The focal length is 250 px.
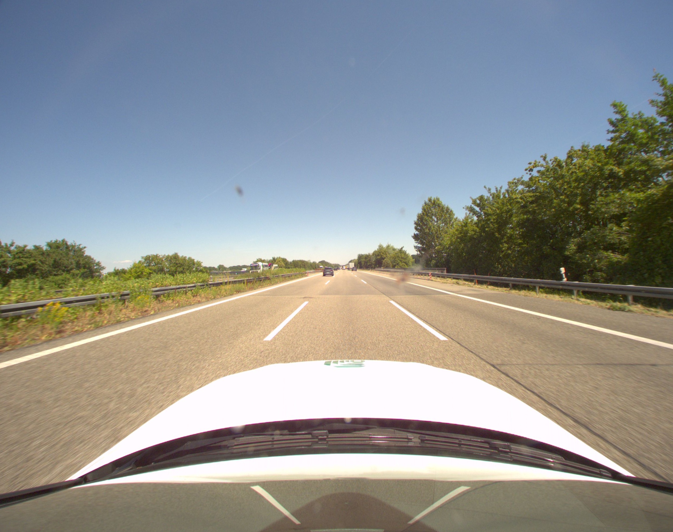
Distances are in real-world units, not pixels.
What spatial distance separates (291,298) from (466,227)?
20441 millimetres

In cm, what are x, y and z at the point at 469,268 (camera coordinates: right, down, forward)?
(1257, 36, 2470)

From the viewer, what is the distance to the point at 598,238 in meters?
12.3

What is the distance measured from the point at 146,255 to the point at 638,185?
2165 inches

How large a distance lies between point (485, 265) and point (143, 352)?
23635mm

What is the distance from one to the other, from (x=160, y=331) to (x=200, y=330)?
976 mm

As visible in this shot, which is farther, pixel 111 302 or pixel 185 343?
pixel 111 302

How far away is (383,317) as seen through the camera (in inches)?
301

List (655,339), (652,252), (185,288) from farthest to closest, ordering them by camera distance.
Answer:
(185,288)
(652,252)
(655,339)

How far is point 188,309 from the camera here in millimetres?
9698

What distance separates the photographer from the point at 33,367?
13.2 ft

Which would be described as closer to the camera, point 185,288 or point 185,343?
point 185,343

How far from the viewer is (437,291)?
590 inches

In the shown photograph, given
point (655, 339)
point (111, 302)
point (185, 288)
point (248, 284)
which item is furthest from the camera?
point (248, 284)

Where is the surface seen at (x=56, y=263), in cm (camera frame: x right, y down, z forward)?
(-3256, -14, 2880)

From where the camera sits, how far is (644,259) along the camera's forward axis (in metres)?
9.85

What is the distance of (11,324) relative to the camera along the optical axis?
5.33m

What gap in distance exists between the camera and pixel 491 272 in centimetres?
2081

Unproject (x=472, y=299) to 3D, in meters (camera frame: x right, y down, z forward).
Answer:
(5.93, 1.54, 11.40)

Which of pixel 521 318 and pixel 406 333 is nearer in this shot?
pixel 406 333

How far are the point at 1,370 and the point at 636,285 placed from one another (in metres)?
17.5

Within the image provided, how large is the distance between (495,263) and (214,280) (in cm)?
2166

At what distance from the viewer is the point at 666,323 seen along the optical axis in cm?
631
